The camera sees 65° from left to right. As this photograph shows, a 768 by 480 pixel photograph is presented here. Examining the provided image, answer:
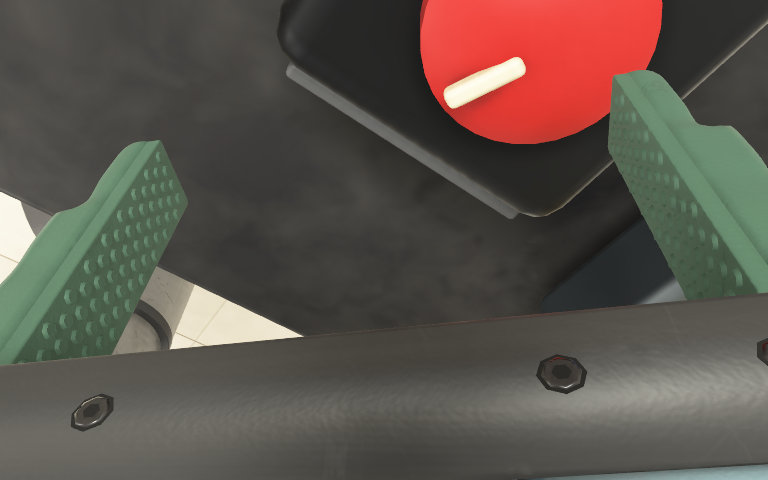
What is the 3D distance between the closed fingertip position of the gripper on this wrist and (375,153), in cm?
14.1

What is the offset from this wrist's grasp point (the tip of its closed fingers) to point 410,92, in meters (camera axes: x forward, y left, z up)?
(0.049, -0.009, 0.025)

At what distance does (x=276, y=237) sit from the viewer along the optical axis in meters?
0.33

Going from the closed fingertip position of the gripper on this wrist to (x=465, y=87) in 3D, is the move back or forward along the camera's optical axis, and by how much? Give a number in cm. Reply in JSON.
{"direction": "forward", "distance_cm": 1.9}

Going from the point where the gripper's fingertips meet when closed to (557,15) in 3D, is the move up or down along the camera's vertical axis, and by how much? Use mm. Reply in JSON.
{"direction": "up", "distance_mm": 35}

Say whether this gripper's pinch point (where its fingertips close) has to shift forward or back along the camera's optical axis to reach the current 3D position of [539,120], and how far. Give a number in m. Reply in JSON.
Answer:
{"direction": "forward", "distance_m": 0.030}

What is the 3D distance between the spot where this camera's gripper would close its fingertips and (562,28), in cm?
5.9

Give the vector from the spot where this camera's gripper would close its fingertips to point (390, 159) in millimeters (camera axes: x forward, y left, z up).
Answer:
(142, -4, 15)

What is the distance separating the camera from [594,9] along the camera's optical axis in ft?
0.52

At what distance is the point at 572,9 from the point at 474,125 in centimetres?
4.4

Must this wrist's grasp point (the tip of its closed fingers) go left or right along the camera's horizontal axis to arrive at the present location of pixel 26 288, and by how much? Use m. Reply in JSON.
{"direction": "left", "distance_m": 0.064}

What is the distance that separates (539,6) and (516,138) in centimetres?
4.4

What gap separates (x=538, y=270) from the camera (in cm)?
33.4

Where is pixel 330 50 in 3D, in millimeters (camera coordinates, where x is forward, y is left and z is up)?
(192, 17, 61)

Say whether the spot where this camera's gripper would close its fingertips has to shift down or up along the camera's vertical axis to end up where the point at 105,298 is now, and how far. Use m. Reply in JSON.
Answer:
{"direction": "down", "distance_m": 0.036}

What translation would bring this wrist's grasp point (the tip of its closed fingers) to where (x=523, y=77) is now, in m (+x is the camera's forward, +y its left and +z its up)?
(0.018, -0.040, 0.022)

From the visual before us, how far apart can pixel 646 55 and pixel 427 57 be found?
0.06 metres

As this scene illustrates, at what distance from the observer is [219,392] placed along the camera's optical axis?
0.213 feet

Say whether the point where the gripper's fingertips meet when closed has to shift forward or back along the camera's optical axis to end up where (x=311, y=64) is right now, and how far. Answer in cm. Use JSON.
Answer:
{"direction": "forward", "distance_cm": 4.6}

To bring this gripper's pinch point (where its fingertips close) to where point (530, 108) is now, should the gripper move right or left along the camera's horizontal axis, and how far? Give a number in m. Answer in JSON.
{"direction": "right", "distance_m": 0.044}
